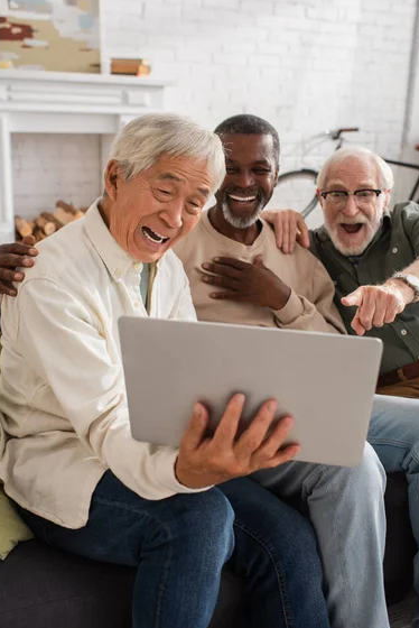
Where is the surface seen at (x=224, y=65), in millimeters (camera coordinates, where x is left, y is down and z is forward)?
(-105, -1721, 4982)

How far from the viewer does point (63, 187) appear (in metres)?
4.69

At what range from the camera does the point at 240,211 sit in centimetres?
212

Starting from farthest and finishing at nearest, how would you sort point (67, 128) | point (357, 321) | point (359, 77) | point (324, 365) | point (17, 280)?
point (359, 77) > point (67, 128) > point (357, 321) > point (17, 280) > point (324, 365)

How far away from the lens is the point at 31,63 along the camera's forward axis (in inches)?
168

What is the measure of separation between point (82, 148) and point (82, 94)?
0.49 m

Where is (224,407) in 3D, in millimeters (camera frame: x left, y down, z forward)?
(-23, 142, 1096)

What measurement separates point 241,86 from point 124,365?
4.31 m

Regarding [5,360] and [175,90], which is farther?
[175,90]

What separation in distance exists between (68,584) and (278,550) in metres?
0.41

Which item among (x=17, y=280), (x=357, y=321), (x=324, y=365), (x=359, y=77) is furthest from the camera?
(x=359, y=77)

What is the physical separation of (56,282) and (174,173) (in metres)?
0.32

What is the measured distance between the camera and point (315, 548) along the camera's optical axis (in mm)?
1487

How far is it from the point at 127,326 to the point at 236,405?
0.20 meters

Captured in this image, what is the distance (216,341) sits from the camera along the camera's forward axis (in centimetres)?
106

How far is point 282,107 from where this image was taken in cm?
526

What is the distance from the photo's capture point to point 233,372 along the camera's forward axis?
3.50 ft

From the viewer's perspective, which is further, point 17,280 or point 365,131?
point 365,131

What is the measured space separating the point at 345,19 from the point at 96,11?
1.98 meters

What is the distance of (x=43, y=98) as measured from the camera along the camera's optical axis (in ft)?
13.8

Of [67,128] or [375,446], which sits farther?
[67,128]

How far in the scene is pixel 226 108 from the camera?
5039mm

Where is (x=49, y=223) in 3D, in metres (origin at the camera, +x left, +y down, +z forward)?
(0.97, -0.55, 4.38)
